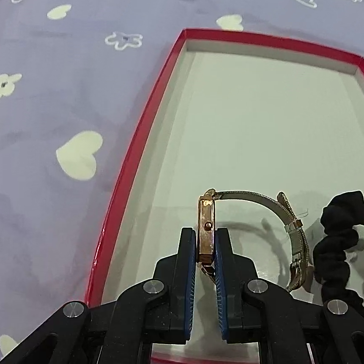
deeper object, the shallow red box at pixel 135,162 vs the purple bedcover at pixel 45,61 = The purple bedcover.
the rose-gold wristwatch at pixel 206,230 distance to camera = 12 cm.
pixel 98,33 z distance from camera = 26 cm.
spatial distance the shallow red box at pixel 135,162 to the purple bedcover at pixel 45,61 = 18 cm.
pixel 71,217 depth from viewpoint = 15 cm.
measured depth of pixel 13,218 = 15 cm.
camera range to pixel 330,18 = 28 cm.
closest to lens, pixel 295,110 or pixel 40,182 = Pixel 40,182.
